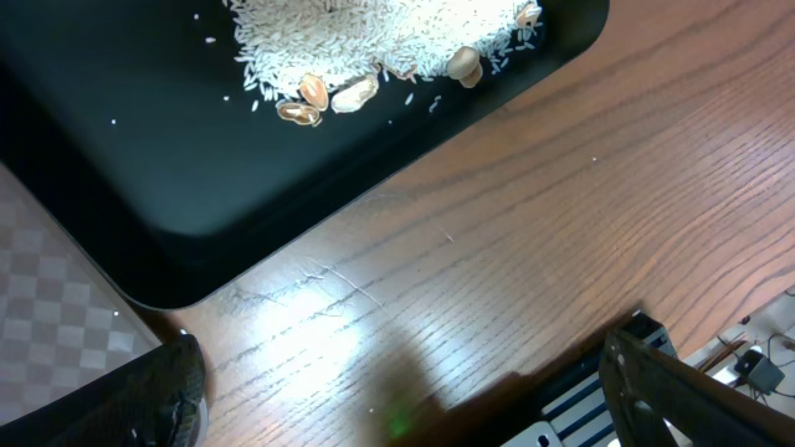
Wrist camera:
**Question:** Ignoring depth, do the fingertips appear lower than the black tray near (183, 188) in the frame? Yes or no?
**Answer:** Yes.

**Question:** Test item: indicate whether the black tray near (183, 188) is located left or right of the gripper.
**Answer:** It's left for the black tray.

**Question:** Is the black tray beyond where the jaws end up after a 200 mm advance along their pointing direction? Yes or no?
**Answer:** No

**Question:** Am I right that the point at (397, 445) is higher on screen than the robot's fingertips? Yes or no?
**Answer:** No.

